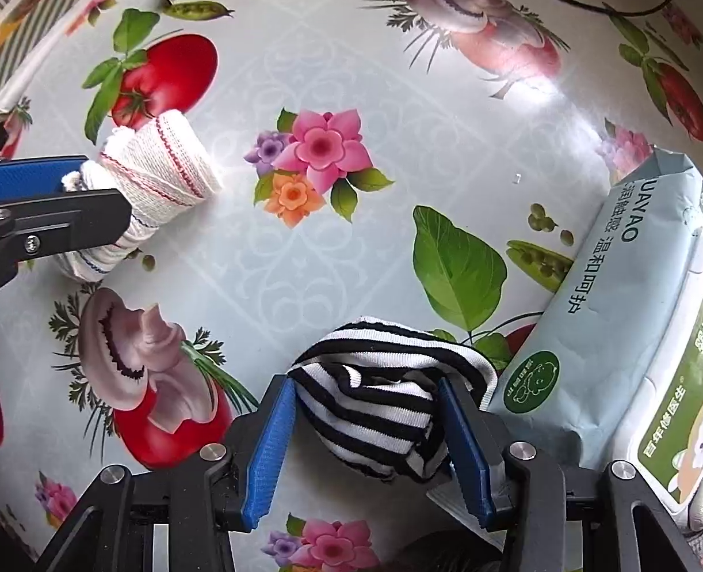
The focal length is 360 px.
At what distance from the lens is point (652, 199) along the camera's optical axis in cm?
9.5

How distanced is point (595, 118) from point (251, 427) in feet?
0.699

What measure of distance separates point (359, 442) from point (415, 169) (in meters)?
0.108

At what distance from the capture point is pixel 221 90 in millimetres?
146

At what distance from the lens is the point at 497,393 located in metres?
0.118

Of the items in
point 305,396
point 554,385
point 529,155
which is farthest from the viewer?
point 529,155

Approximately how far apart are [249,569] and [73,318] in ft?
0.503

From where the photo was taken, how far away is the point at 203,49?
0.148 meters

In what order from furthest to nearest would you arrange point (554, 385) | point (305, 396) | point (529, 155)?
point (529, 155) > point (305, 396) > point (554, 385)

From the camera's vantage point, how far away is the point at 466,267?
0.138 meters

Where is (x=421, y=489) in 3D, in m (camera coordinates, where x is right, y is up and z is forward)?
(0.029, -0.086, 0.131)

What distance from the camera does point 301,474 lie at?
0.132 meters

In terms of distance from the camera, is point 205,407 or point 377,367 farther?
point 205,407

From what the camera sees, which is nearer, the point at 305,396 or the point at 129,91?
the point at 305,396

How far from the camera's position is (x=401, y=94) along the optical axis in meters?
0.144

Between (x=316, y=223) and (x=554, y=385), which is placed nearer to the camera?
(x=554, y=385)

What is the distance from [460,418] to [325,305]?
0.225ft

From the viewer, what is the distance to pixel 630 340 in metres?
0.079

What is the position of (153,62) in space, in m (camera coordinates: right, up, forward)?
(-0.114, 0.127, 0.149)

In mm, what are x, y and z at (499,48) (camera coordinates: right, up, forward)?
(78, 128, 146)

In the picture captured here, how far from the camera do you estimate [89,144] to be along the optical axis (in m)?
0.146

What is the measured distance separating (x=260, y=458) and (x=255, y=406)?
0.191 feet

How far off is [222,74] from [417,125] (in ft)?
0.332
